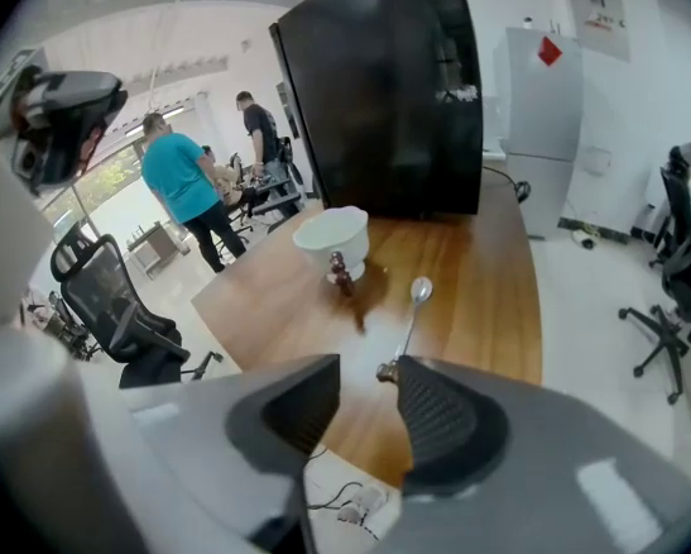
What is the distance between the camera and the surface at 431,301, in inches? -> Roughly 8.3 inches.
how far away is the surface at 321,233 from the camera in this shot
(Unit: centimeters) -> I'd say 26.6 centimeters.
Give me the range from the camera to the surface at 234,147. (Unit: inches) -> Depth: 119.4 inches.
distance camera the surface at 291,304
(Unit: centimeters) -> Its depth is about 28.0 centimeters.
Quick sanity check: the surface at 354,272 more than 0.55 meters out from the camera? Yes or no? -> no
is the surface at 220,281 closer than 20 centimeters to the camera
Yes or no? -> no
